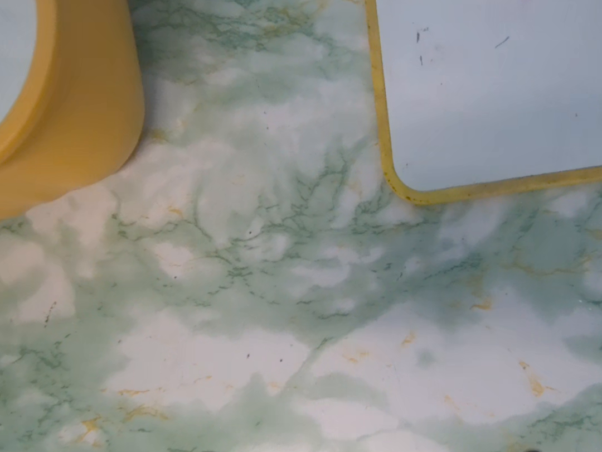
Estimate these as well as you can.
Could you check if the spot at (353, 210) is closer to the camera than 0.37 meters? Yes or no?

Yes

I'd like to know which is nearer the camera: the spot at (114, 11) or the spot at (600, 159).

The spot at (600, 159)

Is the separation between the spot at (24, 214) and the camera under 0.11 meters? Yes or no?

No

How far is the spot at (246, 286) from where the picture was taken?

Approx. 0.197 meters

Is distance camera to the spot at (155, 424) smaller than 0.4 meters? Yes or no?

Yes

Depth to the spot at (92, 137), please.

Approx. 0.180 meters

